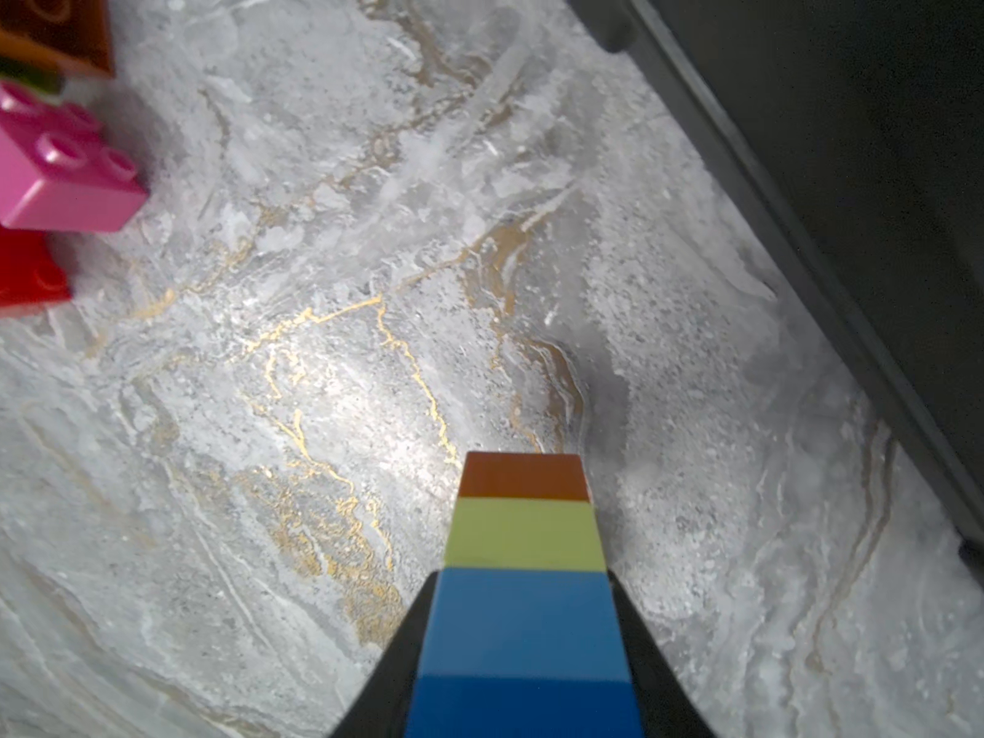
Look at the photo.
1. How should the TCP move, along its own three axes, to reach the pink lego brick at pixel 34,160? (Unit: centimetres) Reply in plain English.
In the end effector's own frame, reaching the pink lego brick at pixel 34,160 takes a move of 13.6 cm left, 8.3 cm up and 6.1 cm forward.
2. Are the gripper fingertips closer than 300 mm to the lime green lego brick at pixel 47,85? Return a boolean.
True
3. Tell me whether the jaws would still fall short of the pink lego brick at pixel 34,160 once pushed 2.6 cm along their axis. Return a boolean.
True
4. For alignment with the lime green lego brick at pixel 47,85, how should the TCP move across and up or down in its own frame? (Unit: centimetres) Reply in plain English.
The alignment correction needed for the lime green lego brick at pixel 47,85 in the gripper frame is 15.3 cm left and 10.3 cm up.
